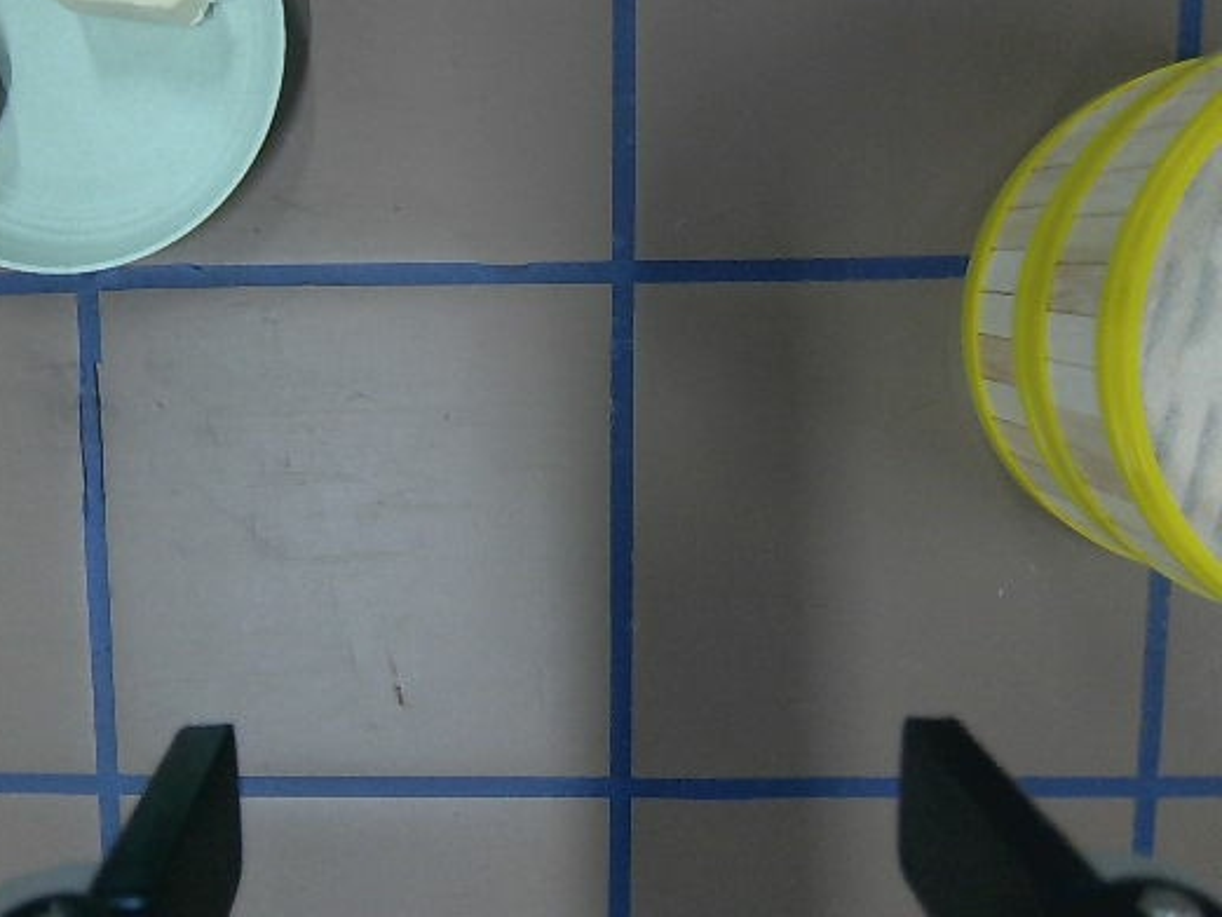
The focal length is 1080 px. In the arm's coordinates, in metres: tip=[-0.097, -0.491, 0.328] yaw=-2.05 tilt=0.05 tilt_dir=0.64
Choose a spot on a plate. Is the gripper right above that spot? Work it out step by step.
Plate: pixel (134, 120)
Spot straight below the gripper: (536, 422)
Gap right in the image ≈ -0.177 m
Gap up in the image ≈ 0.136 m
Image right, in the arm's axes = (cos(yaw), sin(yaw)) = (cos(-2.05), sin(-2.05)) = (-0.461, -0.887)
Image up, in the arm's axes = (-sin(yaw), cos(yaw)) = (0.887, -0.461)
Move = gap right × image right + gap up × image up = -0.177 × (-0.461, -0.887) + 0.136 × (0.887, -0.461) = (0.202, 0.094) m
Goal = tip + move = (-0.097, -0.491) + (0.202, 0.094) = (0.105, -0.397) m
Distance to move = √(0.202² + 0.094²) = 0.223 m
Lined up (within 0.02 m)? 0.223 ≥ 0.02, so no
